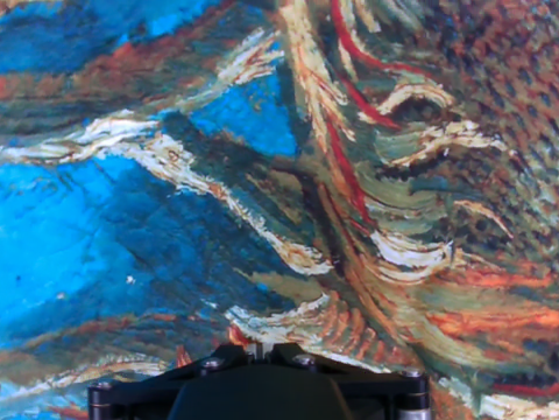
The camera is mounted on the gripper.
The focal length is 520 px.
Estimate how far from the lens the point at (175, 82) is. Give it in inches. Reply in plain English.
Answer: Close to 9.9 inches.
The point at (51, 246) is how far from the point at (175, 82), in inches? Reply in plain English.
Answer: 4.0 inches
Depth estimate for the point at (481, 109), please. Give it in inches. Reply in plain English.
Answer: I'd estimate 10.4 inches.
How much distance lies between the point at (317, 191) and the point at (495, 238), point to point, in inches? Reply in plain English.
Answer: Estimated: 3.8 inches.
